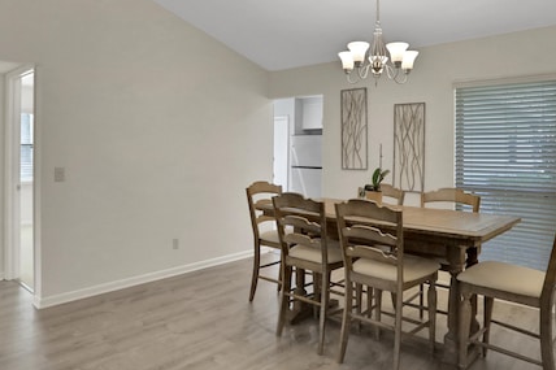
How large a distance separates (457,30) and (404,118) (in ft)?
3.22

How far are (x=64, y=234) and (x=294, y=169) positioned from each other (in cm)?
392

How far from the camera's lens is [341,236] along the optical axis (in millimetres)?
2678

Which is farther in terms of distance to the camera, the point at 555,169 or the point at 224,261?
the point at 224,261

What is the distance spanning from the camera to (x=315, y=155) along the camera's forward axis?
680 centimetres

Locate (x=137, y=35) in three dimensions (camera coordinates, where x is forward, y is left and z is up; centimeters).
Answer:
(416, 140, 148)

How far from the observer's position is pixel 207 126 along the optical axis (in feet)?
16.3

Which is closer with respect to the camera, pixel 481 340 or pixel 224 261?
pixel 481 340

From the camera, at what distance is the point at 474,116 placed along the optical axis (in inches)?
160

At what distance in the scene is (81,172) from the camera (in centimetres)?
391

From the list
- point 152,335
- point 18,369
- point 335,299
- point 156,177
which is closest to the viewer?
point 18,369

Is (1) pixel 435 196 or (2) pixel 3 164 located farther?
(2) pixel 3 164

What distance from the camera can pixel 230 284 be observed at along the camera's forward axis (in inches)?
173

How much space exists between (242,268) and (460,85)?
3.00m

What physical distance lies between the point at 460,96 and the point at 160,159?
306 cm

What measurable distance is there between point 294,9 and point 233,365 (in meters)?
3.06

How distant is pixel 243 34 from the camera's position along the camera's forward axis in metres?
4.71

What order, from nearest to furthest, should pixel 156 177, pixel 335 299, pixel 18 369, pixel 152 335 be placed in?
pixel 18 369, pixel 152 335, pixel 335 299, pixel 156 177

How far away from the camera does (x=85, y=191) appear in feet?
13.0

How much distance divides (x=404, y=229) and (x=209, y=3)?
9.61 ft

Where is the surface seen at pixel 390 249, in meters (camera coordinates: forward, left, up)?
(2.98, -0.76, -0.43)

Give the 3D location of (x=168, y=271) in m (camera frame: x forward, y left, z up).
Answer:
(4.66, 1.17, -0.92)

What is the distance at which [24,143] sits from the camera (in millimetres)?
4611
